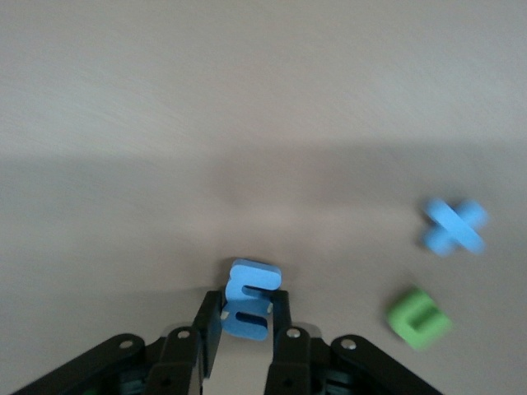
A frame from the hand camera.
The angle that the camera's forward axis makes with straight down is 9°.
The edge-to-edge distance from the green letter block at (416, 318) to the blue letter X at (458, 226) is 2 cm.
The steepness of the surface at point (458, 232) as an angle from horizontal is 7°.
